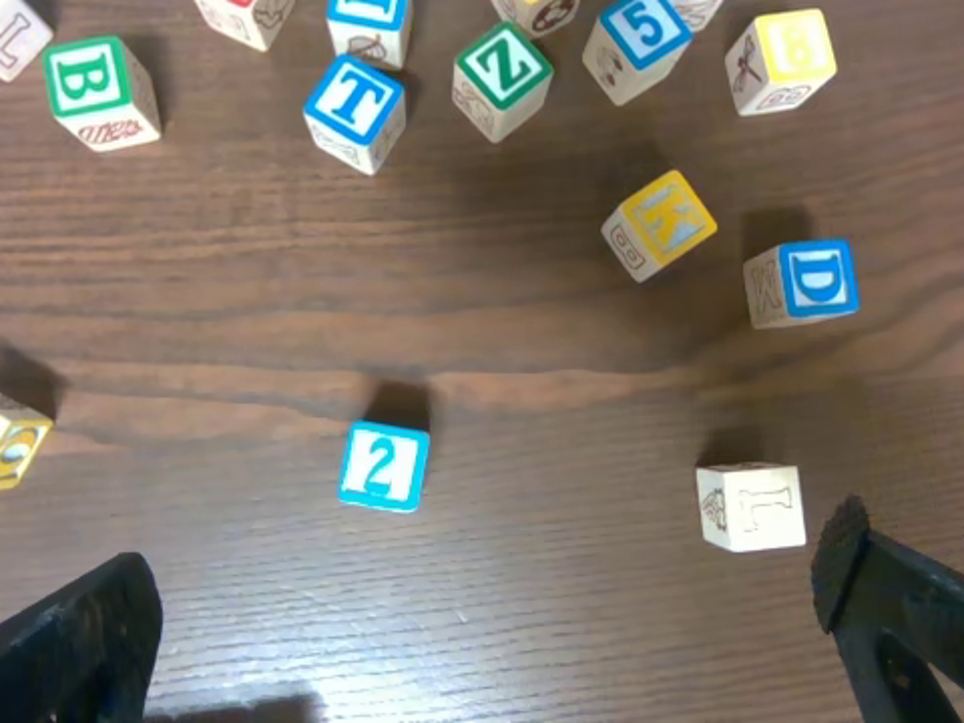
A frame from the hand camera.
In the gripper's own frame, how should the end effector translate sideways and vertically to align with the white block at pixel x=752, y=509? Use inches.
4.2 in to the right, 3.4 in down
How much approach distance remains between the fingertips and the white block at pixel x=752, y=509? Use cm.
13.3 cm
